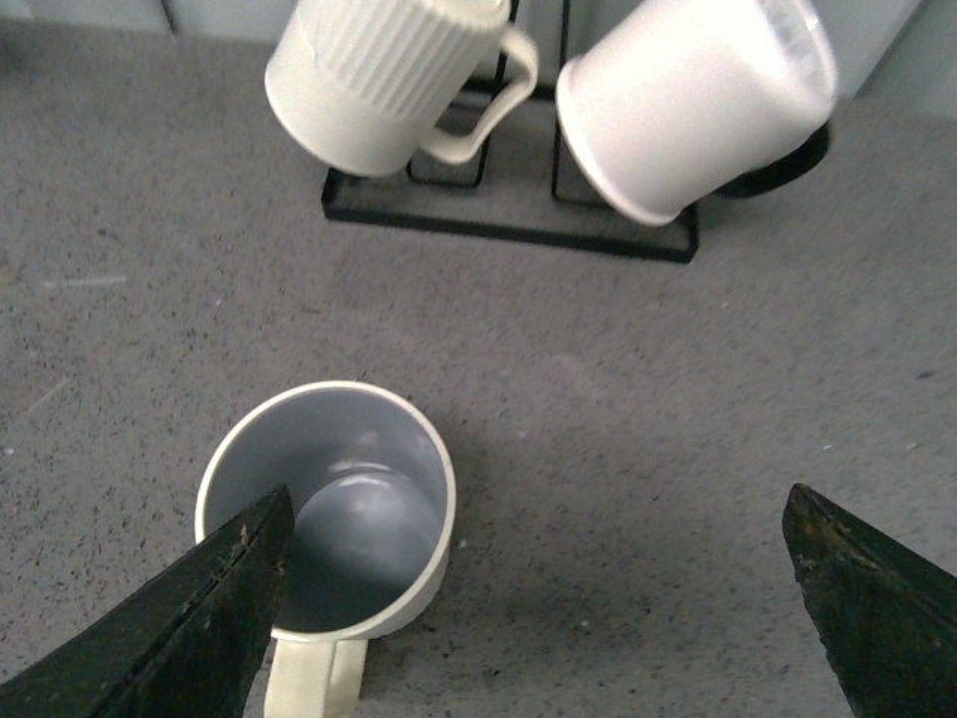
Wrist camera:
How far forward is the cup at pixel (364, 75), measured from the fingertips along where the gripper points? 20.1 cm.
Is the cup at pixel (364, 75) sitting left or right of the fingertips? Left.
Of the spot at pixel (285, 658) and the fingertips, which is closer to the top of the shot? The fingertips.
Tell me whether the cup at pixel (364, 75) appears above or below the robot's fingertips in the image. Above.
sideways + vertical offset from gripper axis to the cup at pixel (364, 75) 5.7 cm left and 5.1 cm up.
